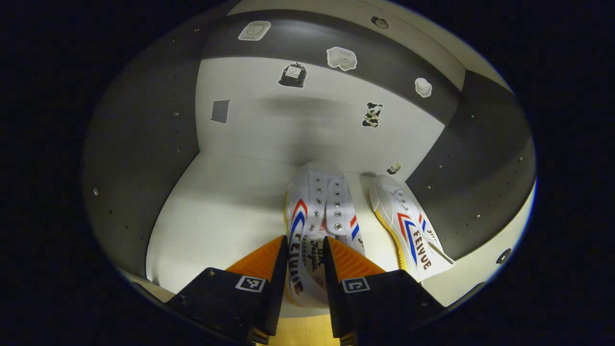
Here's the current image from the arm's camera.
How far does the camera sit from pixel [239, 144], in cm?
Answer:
Approximately 24.2 centimetres.
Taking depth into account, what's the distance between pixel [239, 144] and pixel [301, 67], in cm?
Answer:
Approximately 17.0 centimetres.
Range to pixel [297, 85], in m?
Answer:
Approximately 0.173 metres.
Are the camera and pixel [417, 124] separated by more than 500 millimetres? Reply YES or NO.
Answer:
NO.
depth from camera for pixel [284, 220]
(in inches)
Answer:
Approximately 7.3 inches.
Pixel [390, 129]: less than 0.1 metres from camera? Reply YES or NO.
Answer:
NO.
